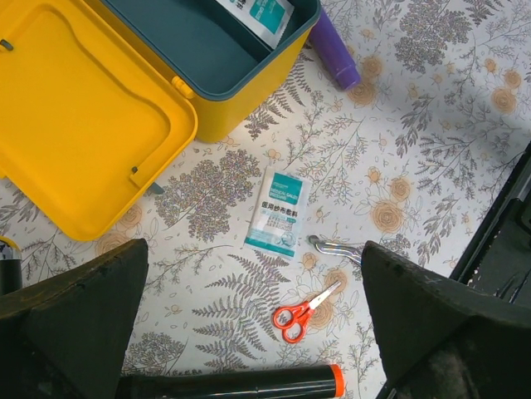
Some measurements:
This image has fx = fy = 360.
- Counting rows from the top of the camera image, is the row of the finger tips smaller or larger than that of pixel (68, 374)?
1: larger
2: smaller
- 2
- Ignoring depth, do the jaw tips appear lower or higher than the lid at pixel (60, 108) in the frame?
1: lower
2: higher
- 1
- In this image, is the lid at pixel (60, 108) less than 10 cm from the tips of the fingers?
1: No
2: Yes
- 1
